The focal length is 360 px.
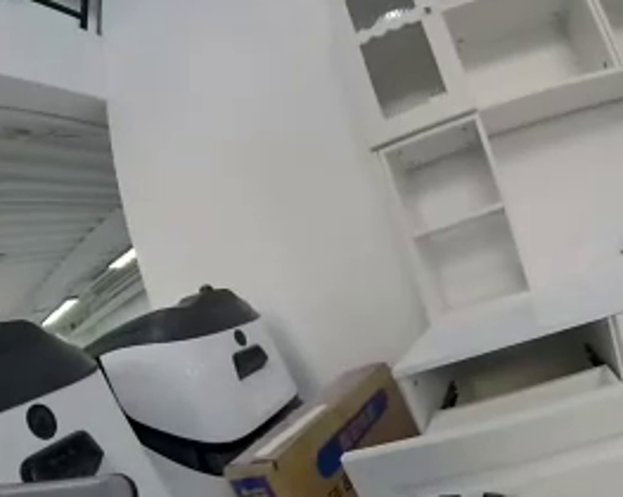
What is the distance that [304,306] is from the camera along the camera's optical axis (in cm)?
133.0

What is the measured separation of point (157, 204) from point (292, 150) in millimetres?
734

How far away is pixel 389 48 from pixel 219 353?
0.930 meters

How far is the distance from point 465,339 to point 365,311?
625 mm

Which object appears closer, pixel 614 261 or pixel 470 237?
pixel 614 261

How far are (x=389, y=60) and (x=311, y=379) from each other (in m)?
1.081

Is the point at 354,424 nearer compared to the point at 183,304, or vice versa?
the point at 354,424

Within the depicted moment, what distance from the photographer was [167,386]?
0.898m

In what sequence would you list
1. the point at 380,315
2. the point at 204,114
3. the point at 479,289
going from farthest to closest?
the point at 204,114, the point at 380,315, the point at 479,289

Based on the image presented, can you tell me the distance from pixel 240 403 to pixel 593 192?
3.945ft

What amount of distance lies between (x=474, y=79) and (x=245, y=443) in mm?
1277

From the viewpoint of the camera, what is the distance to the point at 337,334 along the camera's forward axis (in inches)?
49.76

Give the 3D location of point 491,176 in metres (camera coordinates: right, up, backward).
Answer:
(0.533, 0.246, -1.025)

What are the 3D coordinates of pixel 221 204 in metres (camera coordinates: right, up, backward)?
(-0.351, 0.171, -1.521)

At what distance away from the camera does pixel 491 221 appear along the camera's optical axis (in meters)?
1.028

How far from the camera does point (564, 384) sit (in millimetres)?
440

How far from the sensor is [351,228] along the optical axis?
4.053 feet

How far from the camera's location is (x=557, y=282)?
0.784 m

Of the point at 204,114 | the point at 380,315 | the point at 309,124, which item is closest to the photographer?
the point at 380,315

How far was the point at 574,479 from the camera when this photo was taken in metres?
0.233

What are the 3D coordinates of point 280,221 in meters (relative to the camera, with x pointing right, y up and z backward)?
(-0.109, 0.097, -1.376)

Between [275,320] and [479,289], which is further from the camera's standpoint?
[275,320]

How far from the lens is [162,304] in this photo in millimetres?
1735
